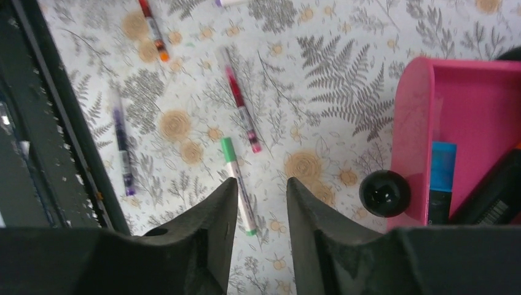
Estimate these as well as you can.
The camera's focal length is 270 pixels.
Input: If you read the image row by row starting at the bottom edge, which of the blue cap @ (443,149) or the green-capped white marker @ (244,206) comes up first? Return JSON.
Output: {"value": "the green-capped white marker"}
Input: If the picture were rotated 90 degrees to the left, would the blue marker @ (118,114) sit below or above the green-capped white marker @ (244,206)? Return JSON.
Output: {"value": "below"}
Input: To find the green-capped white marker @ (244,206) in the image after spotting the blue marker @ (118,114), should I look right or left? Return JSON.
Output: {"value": "right"}
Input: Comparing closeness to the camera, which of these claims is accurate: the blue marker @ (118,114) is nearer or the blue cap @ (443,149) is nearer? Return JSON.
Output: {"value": "the blue cap is nearer"}
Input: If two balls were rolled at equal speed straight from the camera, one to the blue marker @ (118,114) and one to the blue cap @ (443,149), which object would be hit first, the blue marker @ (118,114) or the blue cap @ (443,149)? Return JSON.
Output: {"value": "the blue cap"}
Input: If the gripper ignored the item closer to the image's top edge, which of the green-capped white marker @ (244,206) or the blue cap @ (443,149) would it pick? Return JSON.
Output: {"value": "the green-capped white marker"}
